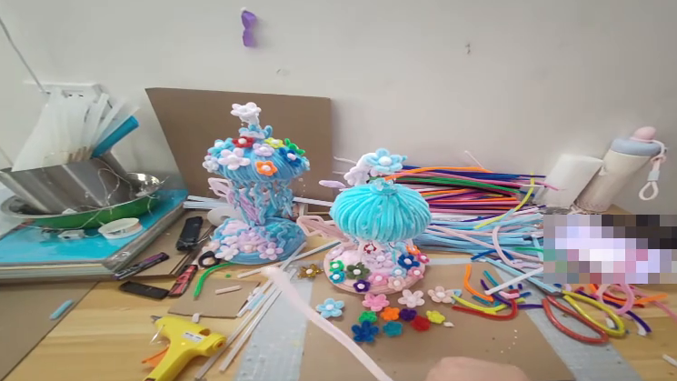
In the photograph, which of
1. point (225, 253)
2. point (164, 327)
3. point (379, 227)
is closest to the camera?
point (379, 227)

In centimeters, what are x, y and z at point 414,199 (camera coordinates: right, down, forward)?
(8.1, 1.3, 30.4)

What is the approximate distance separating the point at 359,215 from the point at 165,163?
50.4 centimetres

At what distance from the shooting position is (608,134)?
1.894ft

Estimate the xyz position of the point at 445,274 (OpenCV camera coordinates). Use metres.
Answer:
(0.170, 0.176, 0.422)

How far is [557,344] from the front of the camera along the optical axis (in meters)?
0.281

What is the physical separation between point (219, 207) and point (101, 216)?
0.172m

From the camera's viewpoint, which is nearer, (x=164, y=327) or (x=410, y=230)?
(x=410, y=230)

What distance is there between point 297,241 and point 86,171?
14.33 inches

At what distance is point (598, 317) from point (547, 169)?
0.437 m

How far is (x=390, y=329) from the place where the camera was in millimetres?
323

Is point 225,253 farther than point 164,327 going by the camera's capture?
Yes

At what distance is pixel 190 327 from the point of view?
347 mm

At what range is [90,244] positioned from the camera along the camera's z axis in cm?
50.7

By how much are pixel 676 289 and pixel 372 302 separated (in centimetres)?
47.6

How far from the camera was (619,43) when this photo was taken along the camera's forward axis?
53.1 centimetres

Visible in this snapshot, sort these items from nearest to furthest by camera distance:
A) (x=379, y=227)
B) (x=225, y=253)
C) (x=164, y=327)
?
(x=379, y=227), (x=164, y=327), (x=225, y=253)

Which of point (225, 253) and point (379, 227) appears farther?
point (225, 253)

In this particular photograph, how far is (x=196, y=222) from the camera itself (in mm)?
589

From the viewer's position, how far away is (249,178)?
405mm

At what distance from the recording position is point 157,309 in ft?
1.328

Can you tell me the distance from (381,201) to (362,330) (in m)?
0.217

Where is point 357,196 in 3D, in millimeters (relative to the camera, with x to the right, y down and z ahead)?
(21, 9, 305)
